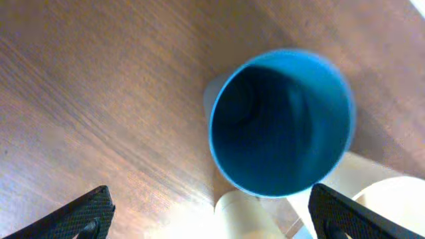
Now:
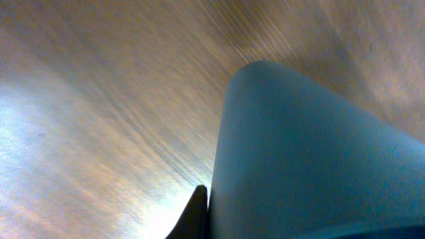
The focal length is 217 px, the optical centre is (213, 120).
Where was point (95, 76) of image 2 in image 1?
[50, 90]
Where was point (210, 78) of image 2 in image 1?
[157, 76]
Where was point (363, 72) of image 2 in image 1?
[305, 48]
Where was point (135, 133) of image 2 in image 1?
[96, 139]
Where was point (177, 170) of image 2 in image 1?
[144, 170]
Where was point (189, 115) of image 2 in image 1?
[145, 115]
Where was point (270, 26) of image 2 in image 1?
[205, 20]
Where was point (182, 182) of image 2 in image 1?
[150, 182]
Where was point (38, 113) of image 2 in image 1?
out of view
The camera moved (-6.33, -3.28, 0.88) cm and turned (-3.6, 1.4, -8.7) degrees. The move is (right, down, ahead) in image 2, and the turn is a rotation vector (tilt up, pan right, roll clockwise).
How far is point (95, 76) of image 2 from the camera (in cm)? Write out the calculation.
In image 1: (50, 90)
Lens distortion: small
Without the rotation = (50, 90) rotated by (3.6, -1.4, 8.7) degrees = (47, 50)
Disparity in x = 47 - 95 = -48 px
Pixels from centre = 47 - 213 = -166 px
Depth = (focal length * move right - pixels from centre * move ahead) / disparity = (217 * (-6.33) - (-166) * 0.88) / (-48) = (-1373.61 - (-146.08)) / (-48) = -1227.53 / (-48) = 25.6 cm
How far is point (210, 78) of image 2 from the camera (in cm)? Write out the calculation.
In image 1: (157, 76)
Lens distortion: small
Without the rotation = (157, 76) rotated by (3.6, -1.4, 8.7) degrees = (159, 53)
Disparity in x = 159 - 210 = -51 px
Pixels from centre = 159 - 213 = -54 px
Depth = (focal length * move right - pixels from centre * move ahead) / disparity = (217 * (-6.33) - (-54) * 0.88) / (-51) = (-1373.61 - (-47.52)) / (-51) = -1326.09 / (-51) = 26.0 cm
